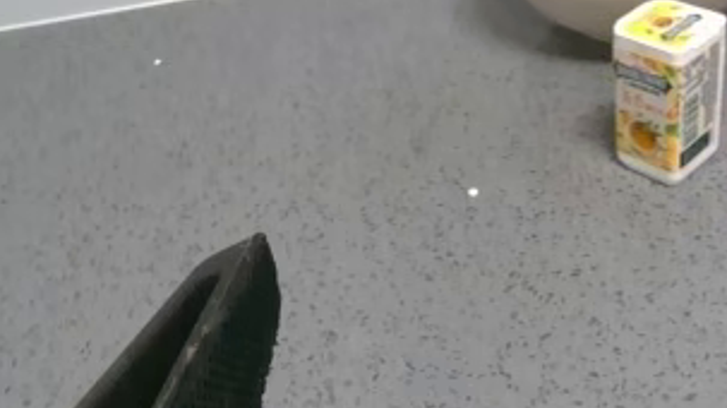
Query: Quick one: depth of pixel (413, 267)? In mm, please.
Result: 385
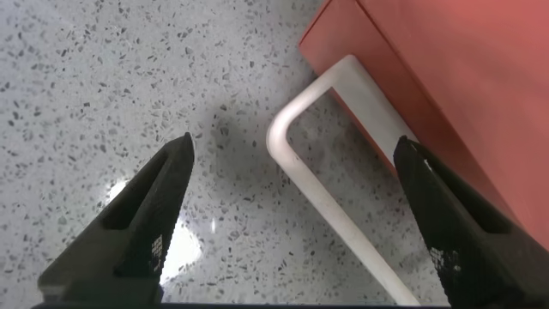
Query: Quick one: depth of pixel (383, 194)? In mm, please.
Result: 187
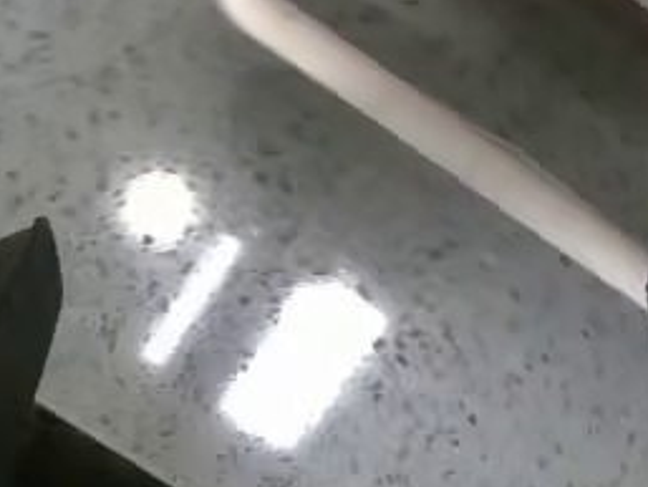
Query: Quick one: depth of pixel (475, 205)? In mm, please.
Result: 206
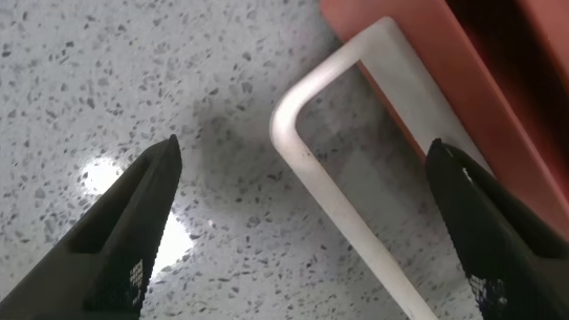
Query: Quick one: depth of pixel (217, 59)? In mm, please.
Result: 155
